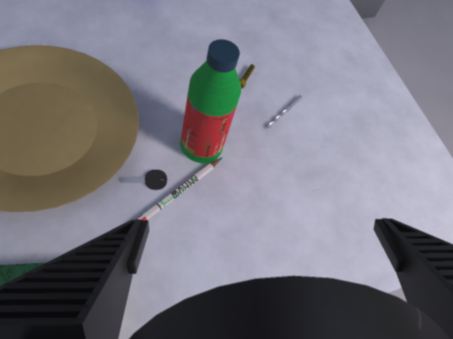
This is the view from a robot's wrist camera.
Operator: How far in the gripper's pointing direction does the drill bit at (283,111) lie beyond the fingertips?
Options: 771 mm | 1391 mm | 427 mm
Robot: 427 mm
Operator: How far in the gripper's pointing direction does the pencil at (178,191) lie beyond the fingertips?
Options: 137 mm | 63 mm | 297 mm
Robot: 297 mm
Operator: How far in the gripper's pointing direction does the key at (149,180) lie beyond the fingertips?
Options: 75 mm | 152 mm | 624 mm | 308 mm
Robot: 308 mm
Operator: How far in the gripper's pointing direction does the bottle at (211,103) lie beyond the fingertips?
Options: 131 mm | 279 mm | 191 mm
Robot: 279 mm
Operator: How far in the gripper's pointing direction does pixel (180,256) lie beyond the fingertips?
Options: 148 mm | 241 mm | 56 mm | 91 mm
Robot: 241 mm
